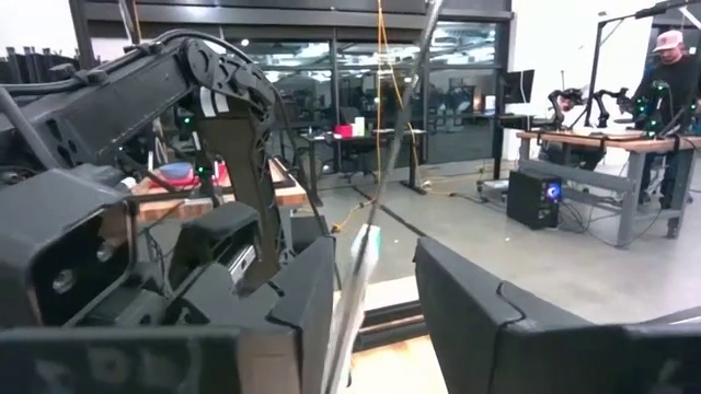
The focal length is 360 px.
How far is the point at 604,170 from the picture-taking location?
2.994 metres

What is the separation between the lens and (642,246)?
2.682m

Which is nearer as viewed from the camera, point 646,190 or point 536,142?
point 646,190

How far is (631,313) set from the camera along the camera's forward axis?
193.3cm

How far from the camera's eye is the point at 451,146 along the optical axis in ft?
16.707

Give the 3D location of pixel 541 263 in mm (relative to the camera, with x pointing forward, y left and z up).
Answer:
(2528, -1377, -482)

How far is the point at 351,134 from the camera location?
412.3 cm

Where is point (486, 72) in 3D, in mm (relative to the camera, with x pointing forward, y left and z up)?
(4986, -1942, 1727)

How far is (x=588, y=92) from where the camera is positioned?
3.281 m

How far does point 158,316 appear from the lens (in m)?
0.154

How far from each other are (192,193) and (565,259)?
8.191 feet

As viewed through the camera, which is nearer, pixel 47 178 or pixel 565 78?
pixel 47 178

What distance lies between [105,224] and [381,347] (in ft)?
1.634

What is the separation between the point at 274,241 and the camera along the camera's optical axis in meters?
0.457

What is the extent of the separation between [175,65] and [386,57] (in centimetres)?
472.7

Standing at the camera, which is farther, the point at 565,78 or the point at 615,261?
the point at 565,78

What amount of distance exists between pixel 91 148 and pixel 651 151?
10.758 feet
